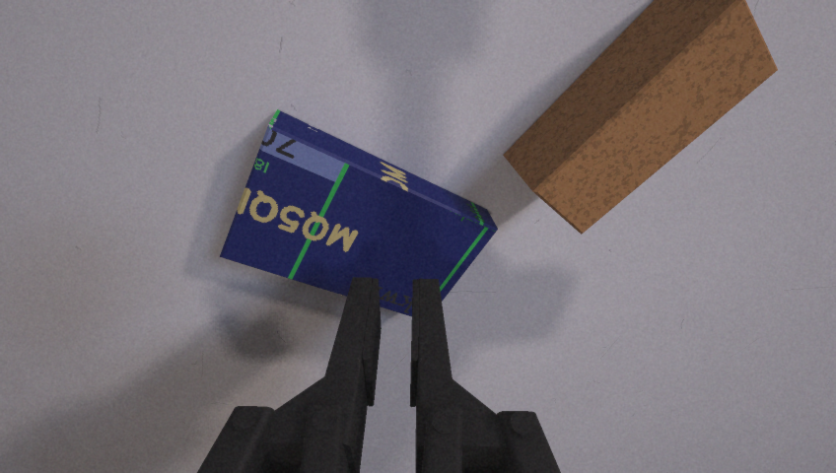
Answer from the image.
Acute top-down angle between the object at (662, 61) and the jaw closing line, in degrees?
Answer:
Around 50°.
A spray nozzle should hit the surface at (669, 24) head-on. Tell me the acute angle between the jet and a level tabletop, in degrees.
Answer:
Around 0°.
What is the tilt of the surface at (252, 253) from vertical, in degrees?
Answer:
Around 90°.
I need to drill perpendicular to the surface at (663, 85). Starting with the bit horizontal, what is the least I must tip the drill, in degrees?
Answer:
Around 90°.
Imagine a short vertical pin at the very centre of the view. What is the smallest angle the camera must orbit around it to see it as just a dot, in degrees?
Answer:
Around 35°.
